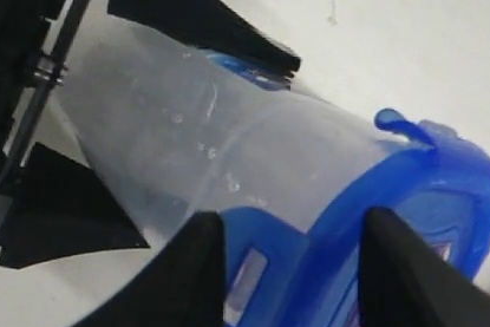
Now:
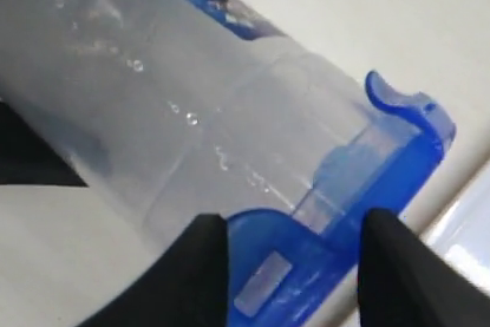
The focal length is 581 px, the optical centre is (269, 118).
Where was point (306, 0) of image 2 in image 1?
[377, 68]
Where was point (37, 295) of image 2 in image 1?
out of view
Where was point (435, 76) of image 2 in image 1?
out of view
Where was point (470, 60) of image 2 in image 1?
out of view
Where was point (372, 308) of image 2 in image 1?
on the gripper
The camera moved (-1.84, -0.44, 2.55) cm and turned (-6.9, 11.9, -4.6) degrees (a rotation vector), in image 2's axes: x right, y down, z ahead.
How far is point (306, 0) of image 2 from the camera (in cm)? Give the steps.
In image 1: (377, 68)
Lens distortion: small
Without the rotation = (377, 68) rotated by (6.9, -11.9, 4.6) degrees = (262, 2)
Shift in x = 262 - 306 = -44 px
Pixels from centre = 262 - 269 = -7 px
Depth = (focal length * move right - pixels from centre * move ahead) / shift = (581 * (-1.84) - (-7) * 2.55) / (-44) = (-1069.04 - (-17.85)) / (-44) = -1051.19 / (-44) = 23.9 cm
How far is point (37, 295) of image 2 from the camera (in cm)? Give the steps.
In image 1: out of view, so can't triangulate
Depth by eye ≈ 24.1 cm
